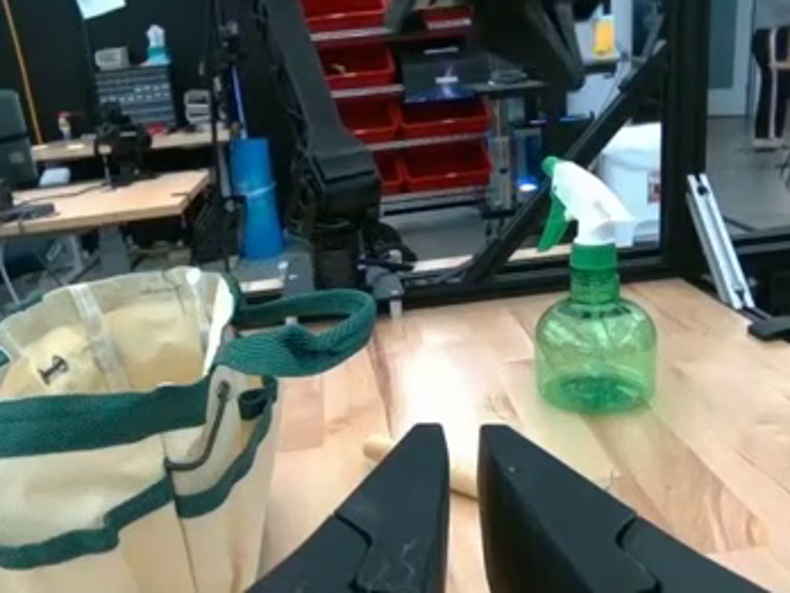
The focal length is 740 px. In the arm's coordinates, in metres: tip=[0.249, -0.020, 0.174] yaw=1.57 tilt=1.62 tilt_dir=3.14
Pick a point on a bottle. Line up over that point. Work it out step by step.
Bottle: at (598, 328)
Where the gripper would land: below the image
Gap right in the image ~ 0.115 m
Gap up in the image ~ 0.380 m
Image right, in the arm's axes = (cos(yaw), sin(yaw)) = (cos(1.57), sin(1.57)) = (0.001, 1.000)
Image up, in the arm's axes = (-sin(yaw), cos(yaw)) = (-1.000, 0.001)
Move = gap right * image right + gap up * image up = 0.115 * (0.001, 1.000) + 0.380 * (-1.000, 0.001) = (-0.380, 0.115) m
Goal = tip + move = (0.249, -0.020) + (-0.380, 0.115) = (-0.131, 0.095) m
Length of the move = sqrt((-0.380)**2 + 0.115**2) = 0.397 m
Lined up before the move (within 0.02 m)? 0.397 >= 0.02, so no
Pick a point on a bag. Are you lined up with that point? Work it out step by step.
Bag: at (116, 416)
Where the gripper would land: below the image
Gap right in the image ~ -0.113 m
Gap up in the image ~ 0.137 m
Image right, in the arm's axes = (cos(yaw), sin(yaw)) = (cos(1.57), sin(1.57)) = (0.001, 1.000)
Image up, in the arm's axes = (-sin(yaw), cos(yaw)) = (-1.000, 0.001)
Move = gap right * image right + gap up * image up = -0.113 * (0.001, 1.000) + 0.137 * (-1.000, 0.001) = (-0.137, -0.113) m
Goal = tip + move = (0.249, -0.020) + (-0.137, -0.113) = (0.112, -0.133) m
Length of the move = sqrt((-0.137)**2 + (-0.113)**2) = 0.178 m
Lined up (within 0.02 m)? 0.178 >= 0.02, so no
